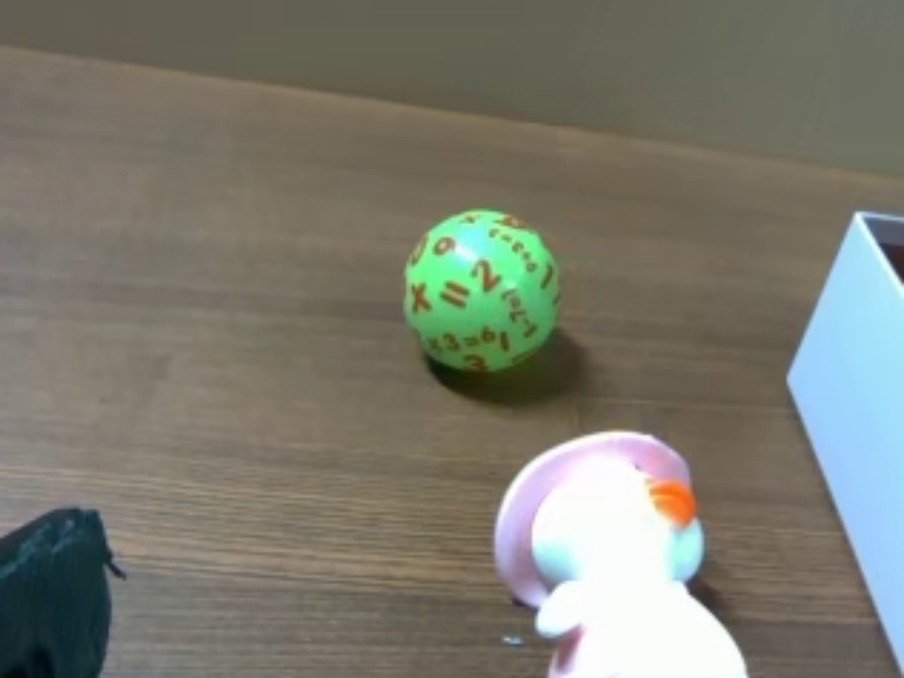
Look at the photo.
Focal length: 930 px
<question>the pink hat vs the green ball, which is further away
Use a full sentence.</question>
<answer>Between the pink hat and the green ball, the object deeper in the scene is the green ball.</answer>
<question>To pick up the green ball, how wide is it across? Tell me briefly.</question>
<answer>The green ball is roughly 0.059 m across.</answer>
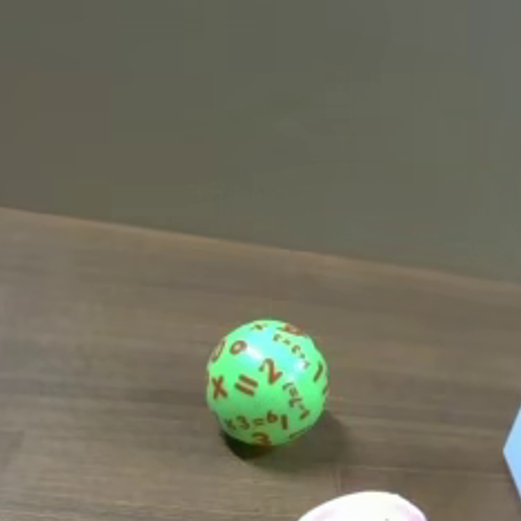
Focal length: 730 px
<question>the green ball vs the pink hat, which is further away
Use a full sentence.</question>
<answer>Between the green ball and the pink hat, the object deeper in the scene is the green ball.</answer>
